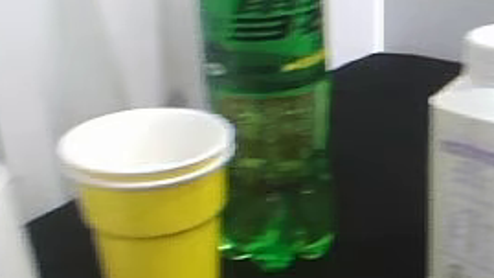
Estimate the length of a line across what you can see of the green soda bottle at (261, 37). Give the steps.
Actual size ≈ 5.6 cm
Opposite edges: (202, 41), (323, 33)
Size in the image = √((323 - 202)² + (41 - 33)²) = 121 px
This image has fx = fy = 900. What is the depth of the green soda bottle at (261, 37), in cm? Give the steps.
Depth = focal length × actual size / size in the image = 900 × 5.6 / 121 = 41.7 cm
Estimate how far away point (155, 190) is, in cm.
37.1
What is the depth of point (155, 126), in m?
0.42
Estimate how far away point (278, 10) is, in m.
0.40
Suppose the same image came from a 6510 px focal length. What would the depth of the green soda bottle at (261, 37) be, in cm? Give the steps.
Depth = focal length × actual size / size in the image = 6510 × 5.6 / 121 = 301.3 cm
